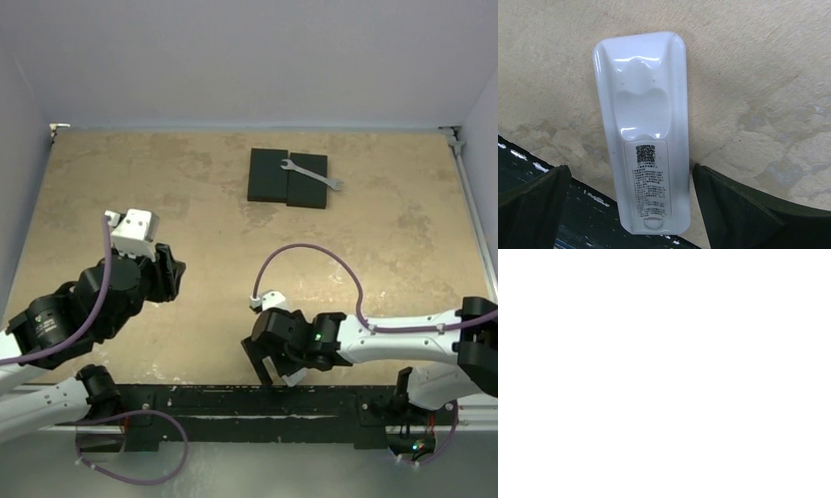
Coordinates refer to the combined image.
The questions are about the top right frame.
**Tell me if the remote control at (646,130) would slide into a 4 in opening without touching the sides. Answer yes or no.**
Yes.

